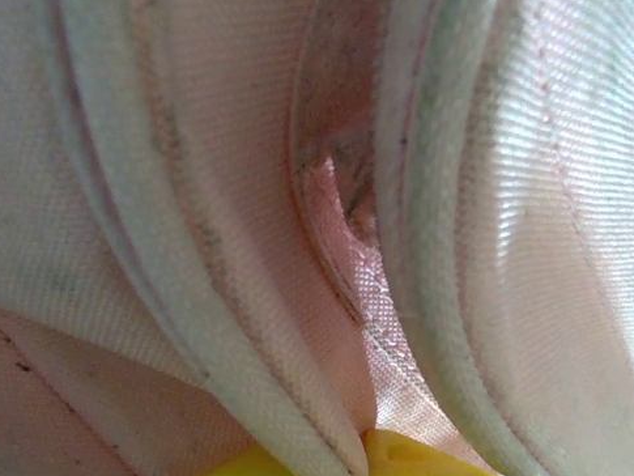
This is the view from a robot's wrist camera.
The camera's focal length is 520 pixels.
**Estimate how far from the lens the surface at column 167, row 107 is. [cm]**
6.2 cm

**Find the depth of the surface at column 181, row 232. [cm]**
6.4 cm

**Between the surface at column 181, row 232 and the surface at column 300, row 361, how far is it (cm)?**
2.3 cm

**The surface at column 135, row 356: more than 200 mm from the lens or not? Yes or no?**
no

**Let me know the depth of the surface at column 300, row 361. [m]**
0.069 m

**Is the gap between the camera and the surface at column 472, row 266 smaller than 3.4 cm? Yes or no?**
no

